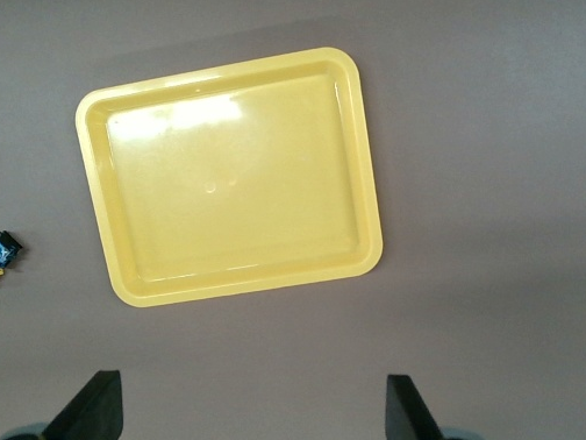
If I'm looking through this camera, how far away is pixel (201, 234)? 56.5 centimetres.
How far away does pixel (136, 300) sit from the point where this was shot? 55.4 centimetres.
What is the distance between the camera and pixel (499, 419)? 58.1 centimetres.
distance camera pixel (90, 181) 53.6 centimetres.
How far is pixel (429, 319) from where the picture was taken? 56.7 centimetres.
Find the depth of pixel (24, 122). 55.5 centimetres.
